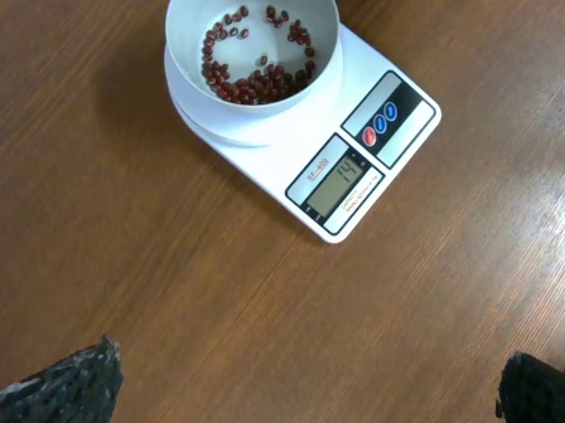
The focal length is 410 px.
From the current fingertip position, the blue MODE button at 390,111 is reached by moving 6 centimetres to the right, 1 centimetre up and 28 centimetres forward.
Counting only the direction the gripper points, the scale bowl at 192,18 is ahead of the jaw tips by 27 centimetres.
The red button at 368,136 is positioned to the gripper's right.
Aligning the claw with the scale bowl in the tool frame takes 9 centimetres to the left and 8 centimetres up.
